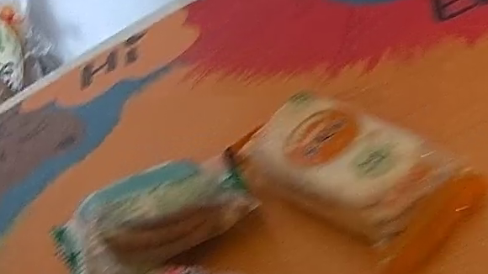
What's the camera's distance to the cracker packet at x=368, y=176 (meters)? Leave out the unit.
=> 0.198
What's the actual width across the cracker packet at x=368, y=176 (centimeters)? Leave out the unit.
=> 3.9
